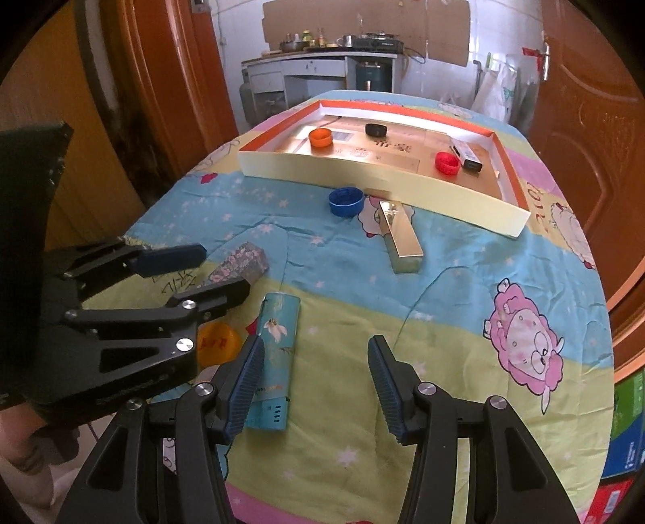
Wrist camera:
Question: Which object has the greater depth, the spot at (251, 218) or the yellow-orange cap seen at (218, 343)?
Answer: The more distant is the spot at (251, 218).

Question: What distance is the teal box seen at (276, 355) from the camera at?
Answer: 0.13 m or so.

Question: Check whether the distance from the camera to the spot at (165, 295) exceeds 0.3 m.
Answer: no

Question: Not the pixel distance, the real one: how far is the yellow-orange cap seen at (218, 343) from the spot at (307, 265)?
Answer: About 0.08 m, straight-line.

